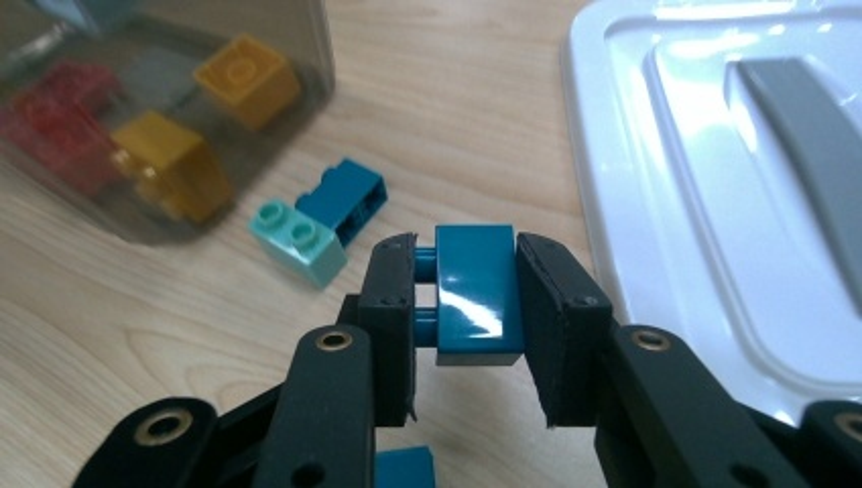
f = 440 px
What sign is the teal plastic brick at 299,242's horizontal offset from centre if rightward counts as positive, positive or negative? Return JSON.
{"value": "negative"}
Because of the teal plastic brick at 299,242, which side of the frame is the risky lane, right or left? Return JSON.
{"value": "left"}
